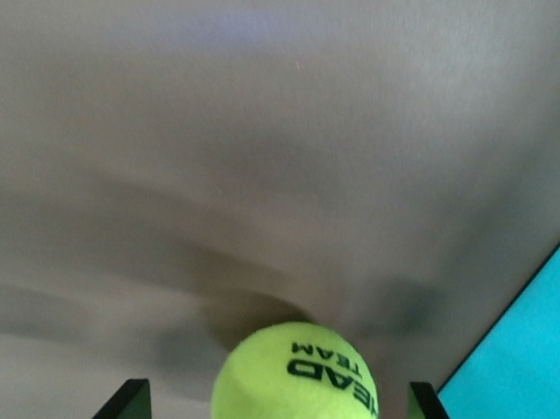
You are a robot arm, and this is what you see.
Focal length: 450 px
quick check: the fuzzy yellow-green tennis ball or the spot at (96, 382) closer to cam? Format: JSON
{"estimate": "fuzzy yellow-green tennis ball"}
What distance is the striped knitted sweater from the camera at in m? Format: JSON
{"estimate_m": null}
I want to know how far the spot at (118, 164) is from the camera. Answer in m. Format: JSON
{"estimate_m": 0.125}
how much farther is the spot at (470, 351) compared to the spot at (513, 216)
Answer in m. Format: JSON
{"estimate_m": 0.040}
